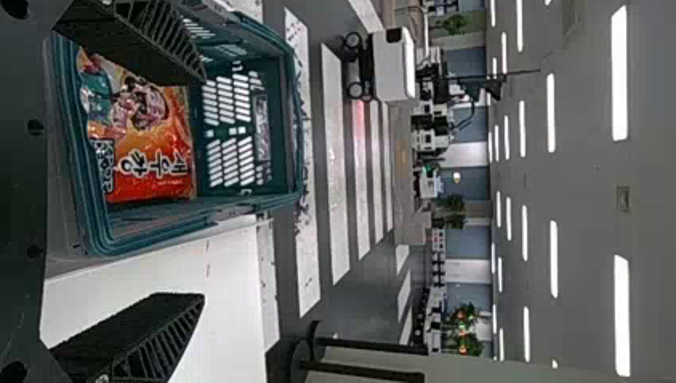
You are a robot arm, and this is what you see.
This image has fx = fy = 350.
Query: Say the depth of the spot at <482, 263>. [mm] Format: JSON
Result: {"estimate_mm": 14025}
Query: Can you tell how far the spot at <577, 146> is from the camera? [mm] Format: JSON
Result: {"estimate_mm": 4543}
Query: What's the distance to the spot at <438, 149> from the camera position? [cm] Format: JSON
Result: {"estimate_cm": 1021.0}
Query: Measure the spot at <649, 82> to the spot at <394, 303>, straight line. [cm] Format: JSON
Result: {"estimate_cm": 493.6}
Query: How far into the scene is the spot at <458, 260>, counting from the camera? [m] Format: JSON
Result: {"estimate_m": 14.275}
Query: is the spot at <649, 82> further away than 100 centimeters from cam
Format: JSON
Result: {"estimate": true}
